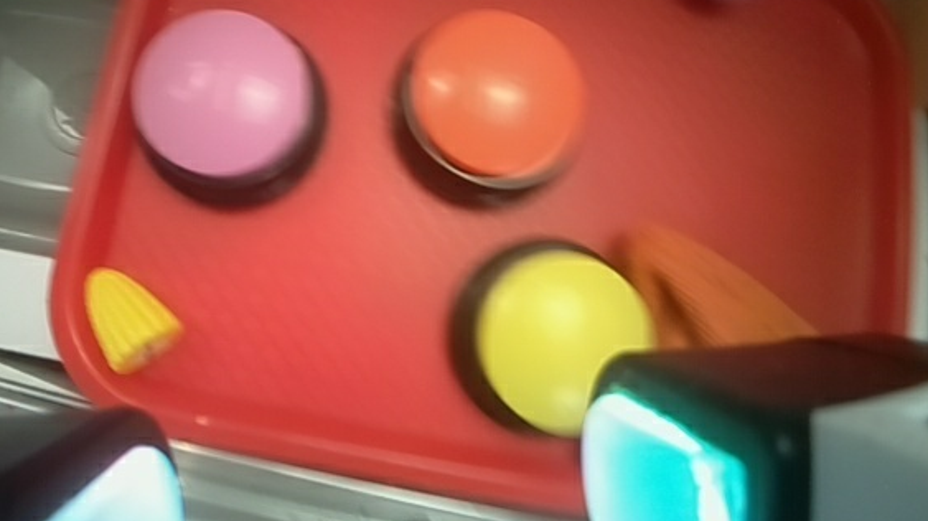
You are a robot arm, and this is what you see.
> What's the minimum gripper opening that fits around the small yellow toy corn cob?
3.1 cm
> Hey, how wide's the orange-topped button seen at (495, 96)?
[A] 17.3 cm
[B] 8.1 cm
B
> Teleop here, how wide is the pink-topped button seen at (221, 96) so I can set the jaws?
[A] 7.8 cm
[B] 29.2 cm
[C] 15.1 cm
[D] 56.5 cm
A
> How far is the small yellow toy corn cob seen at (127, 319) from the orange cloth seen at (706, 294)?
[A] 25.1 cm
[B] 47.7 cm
A
